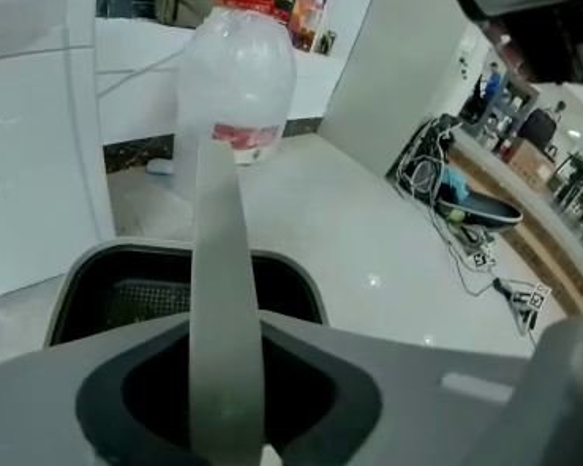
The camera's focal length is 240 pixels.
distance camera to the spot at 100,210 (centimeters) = 29.3
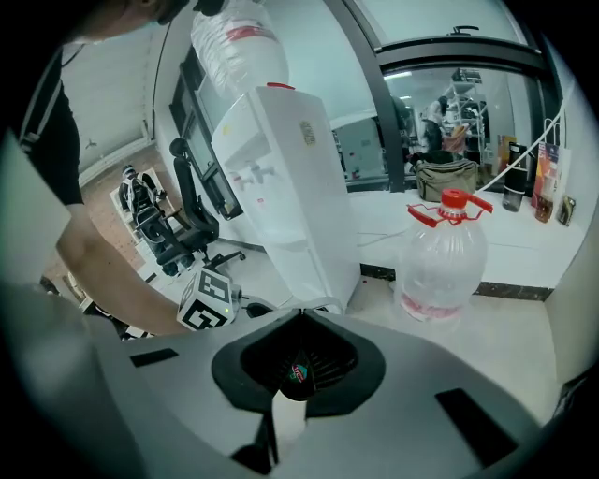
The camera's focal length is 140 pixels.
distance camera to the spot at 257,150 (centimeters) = 31.4
